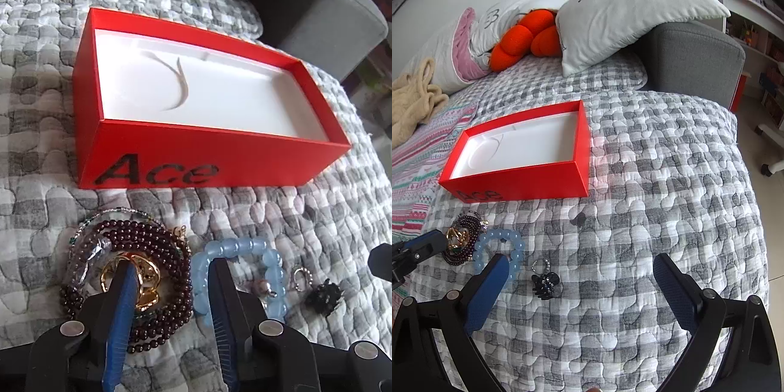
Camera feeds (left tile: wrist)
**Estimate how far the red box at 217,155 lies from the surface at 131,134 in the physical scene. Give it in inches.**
2.2 in

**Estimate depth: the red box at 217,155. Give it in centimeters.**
17.1 cm

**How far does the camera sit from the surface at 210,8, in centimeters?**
38.4 cm

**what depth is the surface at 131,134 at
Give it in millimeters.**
133 mm

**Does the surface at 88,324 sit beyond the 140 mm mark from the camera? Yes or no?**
no

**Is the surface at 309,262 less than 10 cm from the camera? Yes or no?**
no

